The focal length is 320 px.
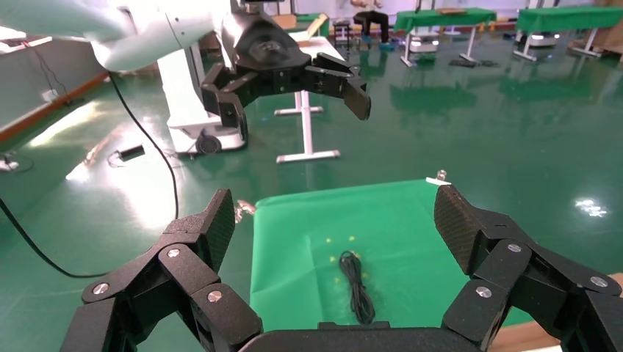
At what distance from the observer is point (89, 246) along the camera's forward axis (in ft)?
4.900

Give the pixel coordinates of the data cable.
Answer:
(355, 285)

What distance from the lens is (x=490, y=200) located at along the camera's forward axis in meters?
1.665

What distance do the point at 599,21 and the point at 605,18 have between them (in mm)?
49

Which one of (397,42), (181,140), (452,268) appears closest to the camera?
(452,268)

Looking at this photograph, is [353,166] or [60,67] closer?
[353,166]

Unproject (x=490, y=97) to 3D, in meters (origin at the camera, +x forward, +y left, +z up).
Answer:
(2.840, -1.577, 0.731)

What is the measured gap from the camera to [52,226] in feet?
5.319

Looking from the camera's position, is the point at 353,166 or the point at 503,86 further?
the point at 503,86

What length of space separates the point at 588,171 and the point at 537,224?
2.225ft

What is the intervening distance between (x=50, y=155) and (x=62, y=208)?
771 mm

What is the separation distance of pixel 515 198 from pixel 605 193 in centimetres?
48.5

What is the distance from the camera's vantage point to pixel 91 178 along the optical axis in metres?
1.978

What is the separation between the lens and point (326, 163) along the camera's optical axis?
2.023 metres

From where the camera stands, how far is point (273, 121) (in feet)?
8.457

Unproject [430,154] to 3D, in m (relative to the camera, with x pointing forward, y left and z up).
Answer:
(2.063, -0.751, 0.163)

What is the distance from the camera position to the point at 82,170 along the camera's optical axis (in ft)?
6.782

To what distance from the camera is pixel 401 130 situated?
7.713ft
